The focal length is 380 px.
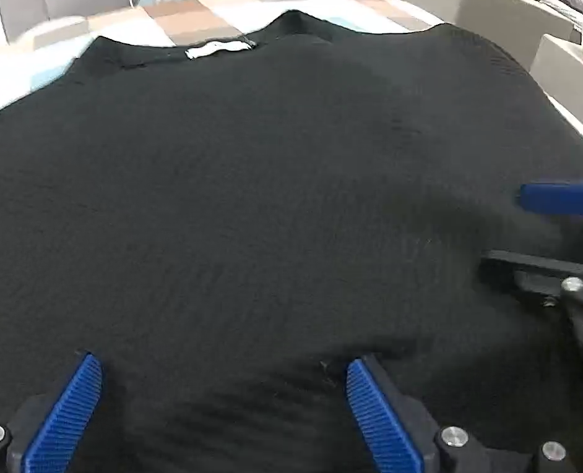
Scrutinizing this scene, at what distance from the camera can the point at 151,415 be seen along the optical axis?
109 millimetres

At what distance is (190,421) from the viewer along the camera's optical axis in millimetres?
110

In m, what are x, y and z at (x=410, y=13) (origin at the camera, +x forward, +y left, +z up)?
(0.459, -0.182, 0.313)

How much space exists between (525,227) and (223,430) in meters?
0.184

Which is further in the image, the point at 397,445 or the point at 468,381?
the point at 468,381

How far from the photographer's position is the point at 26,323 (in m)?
0.122

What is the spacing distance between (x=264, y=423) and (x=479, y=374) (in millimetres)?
87

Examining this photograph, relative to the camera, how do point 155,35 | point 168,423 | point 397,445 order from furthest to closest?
1. point 155,35
2. point 168,423
3. point 397,445

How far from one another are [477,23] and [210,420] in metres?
0.937

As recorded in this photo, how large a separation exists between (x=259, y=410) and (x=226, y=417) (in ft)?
0.036

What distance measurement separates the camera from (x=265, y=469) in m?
0.105

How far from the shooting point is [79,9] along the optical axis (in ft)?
4.168

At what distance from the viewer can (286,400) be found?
12.0cm

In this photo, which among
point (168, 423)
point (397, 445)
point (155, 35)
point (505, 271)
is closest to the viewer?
point (397, 445)

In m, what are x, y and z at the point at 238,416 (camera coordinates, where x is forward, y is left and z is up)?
(0.115, 0.016, -0.059)

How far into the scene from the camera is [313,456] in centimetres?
11.0

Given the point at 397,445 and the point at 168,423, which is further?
the point at 168,423

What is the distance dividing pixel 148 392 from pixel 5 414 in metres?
0.056

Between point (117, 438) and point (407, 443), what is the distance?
0.294 ft

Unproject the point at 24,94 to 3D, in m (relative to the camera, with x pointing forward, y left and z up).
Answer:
(0.238, 0.207, 0.120)

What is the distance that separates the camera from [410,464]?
0.230 feet

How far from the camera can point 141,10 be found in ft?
1.252

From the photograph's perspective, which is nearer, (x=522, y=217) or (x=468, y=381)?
(x=468, y=381)
